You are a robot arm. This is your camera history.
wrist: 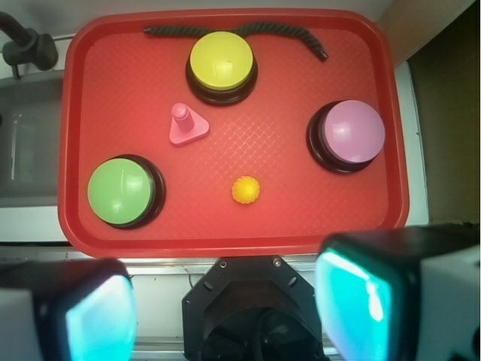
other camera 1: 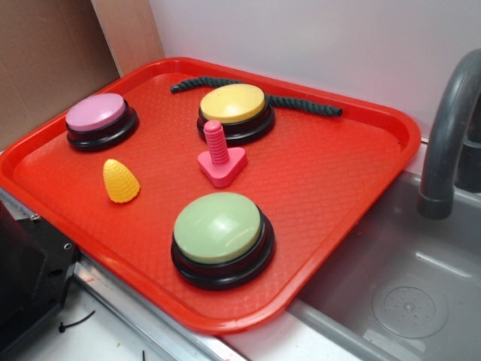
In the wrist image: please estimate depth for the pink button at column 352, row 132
268 mm
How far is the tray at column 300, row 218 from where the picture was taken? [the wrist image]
300 mm
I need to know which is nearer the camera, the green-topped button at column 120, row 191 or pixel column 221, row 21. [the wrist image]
The green-topped button at column 120, row 191
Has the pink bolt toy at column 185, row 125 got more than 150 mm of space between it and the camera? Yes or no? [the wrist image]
Yes
